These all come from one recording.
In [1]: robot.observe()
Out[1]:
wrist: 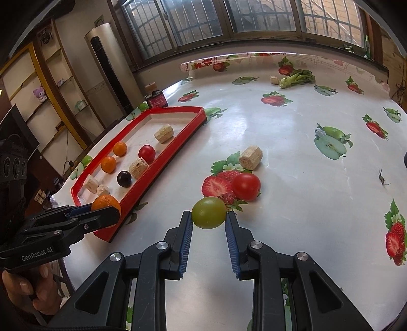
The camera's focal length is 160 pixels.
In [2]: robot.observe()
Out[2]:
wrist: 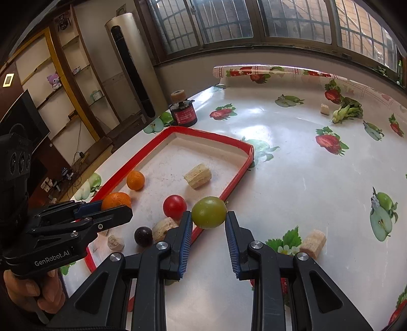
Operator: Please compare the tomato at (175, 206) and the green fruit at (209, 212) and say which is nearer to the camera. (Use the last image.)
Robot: the green fruit
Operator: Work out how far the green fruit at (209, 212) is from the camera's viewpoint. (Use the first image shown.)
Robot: 0.114m
